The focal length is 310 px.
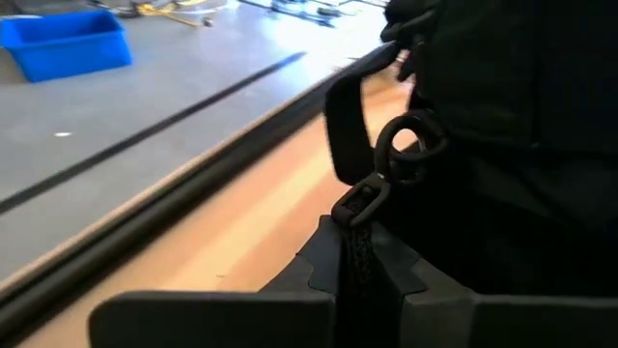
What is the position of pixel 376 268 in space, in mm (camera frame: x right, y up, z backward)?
(14, -20, -69)

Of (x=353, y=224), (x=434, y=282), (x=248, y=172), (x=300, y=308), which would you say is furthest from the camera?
(x=248, y=172)

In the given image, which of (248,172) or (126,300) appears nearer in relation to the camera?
(126,300)

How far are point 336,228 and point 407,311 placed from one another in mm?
44

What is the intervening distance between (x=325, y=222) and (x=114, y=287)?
14.4cm

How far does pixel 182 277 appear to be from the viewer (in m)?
0.178

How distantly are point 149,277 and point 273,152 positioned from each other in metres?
0.129

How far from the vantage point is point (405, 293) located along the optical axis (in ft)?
0.184

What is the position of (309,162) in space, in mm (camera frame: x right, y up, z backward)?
(-2, 11, -252)

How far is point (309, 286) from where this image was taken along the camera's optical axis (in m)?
0.060

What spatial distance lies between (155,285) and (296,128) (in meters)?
0.170

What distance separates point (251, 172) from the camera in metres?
0.242

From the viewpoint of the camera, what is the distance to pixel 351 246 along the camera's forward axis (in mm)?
83

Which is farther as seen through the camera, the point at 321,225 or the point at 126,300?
the point at 321,225

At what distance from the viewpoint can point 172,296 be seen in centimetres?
3.5

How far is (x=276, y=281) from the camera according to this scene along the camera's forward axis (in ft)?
0.206

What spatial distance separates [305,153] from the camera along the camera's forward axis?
0.261 m
